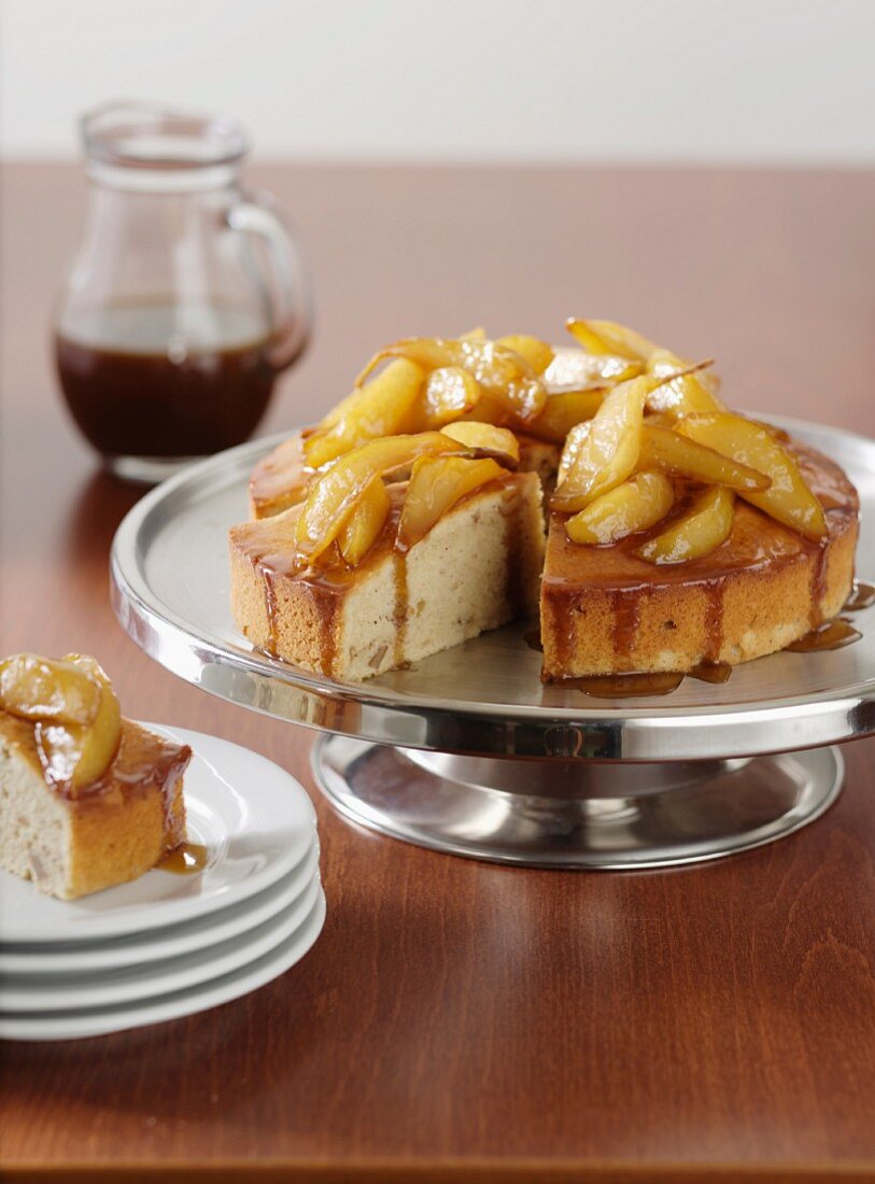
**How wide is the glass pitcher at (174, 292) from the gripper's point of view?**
10.2 centimeters

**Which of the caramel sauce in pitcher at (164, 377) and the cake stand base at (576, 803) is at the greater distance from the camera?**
The caramel sauce in pitcher

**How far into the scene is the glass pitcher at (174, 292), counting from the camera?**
111.8 centimeters

